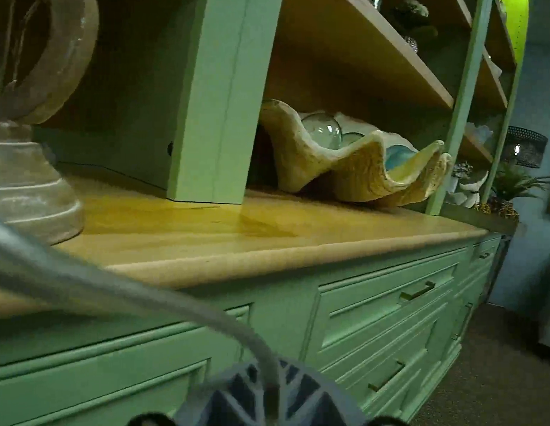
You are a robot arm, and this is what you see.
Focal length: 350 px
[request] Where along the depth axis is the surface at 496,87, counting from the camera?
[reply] 140.9 centimetres or so.
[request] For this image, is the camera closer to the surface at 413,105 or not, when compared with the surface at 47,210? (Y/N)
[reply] N.
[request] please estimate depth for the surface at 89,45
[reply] Depth: 17.4 centimetres.
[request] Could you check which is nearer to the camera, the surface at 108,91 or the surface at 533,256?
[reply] The surface at 108,91 is nearer the lens.
